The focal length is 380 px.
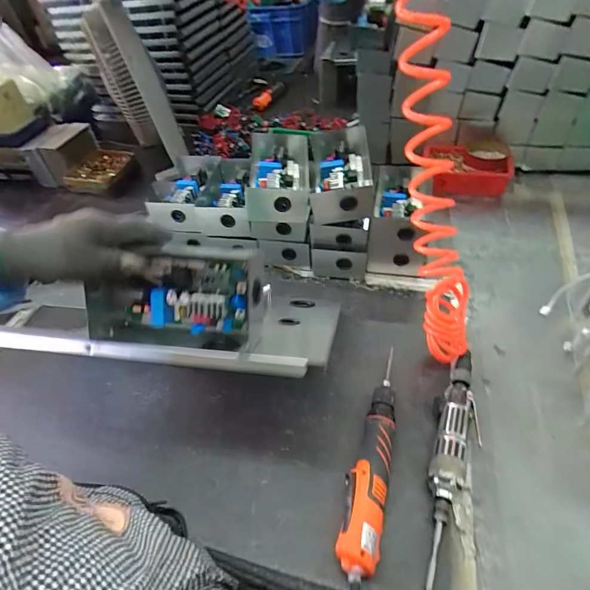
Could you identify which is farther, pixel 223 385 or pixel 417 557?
pixel 223 385

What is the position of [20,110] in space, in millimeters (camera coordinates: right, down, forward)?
(-859, -575, 1202)

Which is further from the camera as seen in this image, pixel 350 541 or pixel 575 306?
pixel 575 306

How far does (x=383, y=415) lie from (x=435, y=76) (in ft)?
1.440

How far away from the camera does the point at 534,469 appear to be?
1.629 ft

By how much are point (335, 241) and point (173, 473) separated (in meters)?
0.464

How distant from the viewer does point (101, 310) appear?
1.611ft

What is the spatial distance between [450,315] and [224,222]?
1.460 ft

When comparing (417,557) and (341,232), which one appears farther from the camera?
(341,232)

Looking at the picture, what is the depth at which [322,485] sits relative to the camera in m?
0.502

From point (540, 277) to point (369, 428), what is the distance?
45.6 centimetres

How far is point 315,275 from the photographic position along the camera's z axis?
2.533 feet

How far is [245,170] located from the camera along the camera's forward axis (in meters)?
0.834

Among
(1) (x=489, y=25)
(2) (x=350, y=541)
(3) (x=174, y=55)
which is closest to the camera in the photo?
(2) (x=350, y=541)

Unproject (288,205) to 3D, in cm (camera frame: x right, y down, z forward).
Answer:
(-1.1, -15.4, 66.3)

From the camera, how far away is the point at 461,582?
0.420m

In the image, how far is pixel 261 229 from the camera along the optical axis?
0.732 metres

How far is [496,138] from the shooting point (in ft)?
3.083

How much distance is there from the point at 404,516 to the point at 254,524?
0.611 feet

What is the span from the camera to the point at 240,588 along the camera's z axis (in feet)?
1.457

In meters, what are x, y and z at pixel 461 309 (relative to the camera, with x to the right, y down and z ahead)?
(0.249, 0.022, 0.575)

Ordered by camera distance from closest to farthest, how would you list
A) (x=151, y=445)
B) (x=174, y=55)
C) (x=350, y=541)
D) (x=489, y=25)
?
(x=350, y=541), (x=151, y=445), (x=489, y=25), (x=174, y=55)

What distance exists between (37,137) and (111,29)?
0.481 meters
